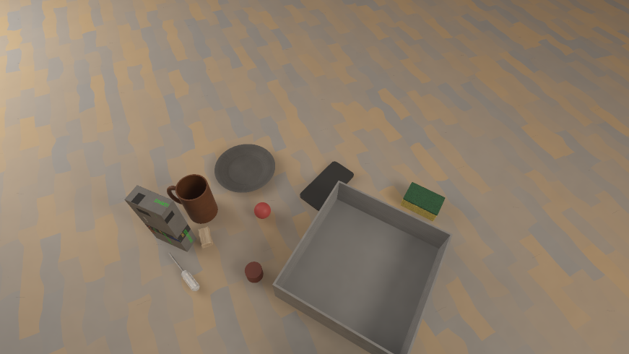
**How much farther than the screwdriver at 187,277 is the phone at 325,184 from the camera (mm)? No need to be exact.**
152

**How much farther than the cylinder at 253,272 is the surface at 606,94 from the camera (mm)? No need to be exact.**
396

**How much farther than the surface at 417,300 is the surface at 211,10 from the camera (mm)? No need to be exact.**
614

